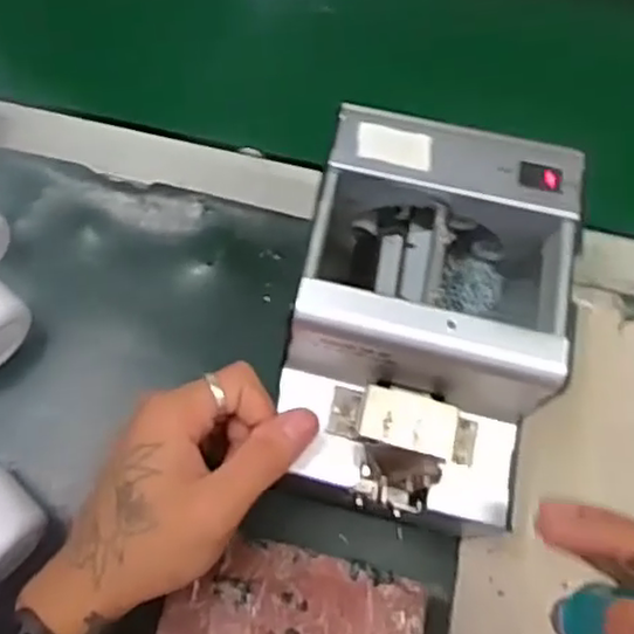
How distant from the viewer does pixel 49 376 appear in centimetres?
49.2

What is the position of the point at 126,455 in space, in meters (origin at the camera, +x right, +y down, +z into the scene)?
(-0.091, 0.064, 0.367)

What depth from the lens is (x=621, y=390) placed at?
51.1cm

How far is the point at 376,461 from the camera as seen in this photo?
1.301ft

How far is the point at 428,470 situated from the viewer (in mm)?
395

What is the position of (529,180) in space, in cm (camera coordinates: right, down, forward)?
(10.1, -6.8, 38.5)

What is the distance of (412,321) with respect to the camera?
1.183ft

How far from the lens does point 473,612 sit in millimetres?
465

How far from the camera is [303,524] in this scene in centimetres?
45.8

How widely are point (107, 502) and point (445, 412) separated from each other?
168mm

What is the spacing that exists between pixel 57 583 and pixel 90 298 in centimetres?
19.4

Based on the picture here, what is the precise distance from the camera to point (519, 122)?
2.891ft

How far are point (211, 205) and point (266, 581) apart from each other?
24.0 centimetres

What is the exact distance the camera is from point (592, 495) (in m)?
0.498

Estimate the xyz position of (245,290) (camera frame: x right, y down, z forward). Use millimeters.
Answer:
(-50, -19, 515)
